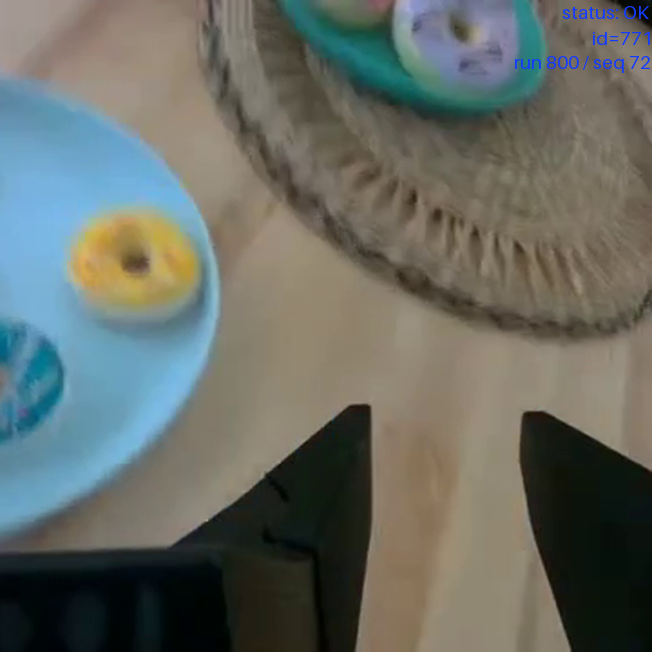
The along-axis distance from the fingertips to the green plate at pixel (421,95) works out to 300 mm.
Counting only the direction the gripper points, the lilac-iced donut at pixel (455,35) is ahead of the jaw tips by 315 mm.
